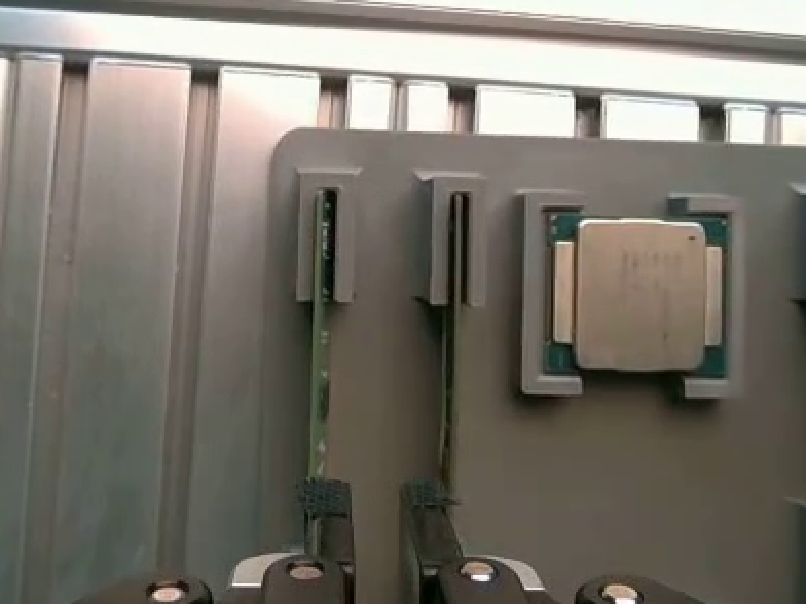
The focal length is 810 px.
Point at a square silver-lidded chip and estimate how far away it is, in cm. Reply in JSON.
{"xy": [642, 292], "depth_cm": 23.0}
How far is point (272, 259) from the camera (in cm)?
24.5
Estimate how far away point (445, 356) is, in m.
0.227
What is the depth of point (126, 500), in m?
0.242
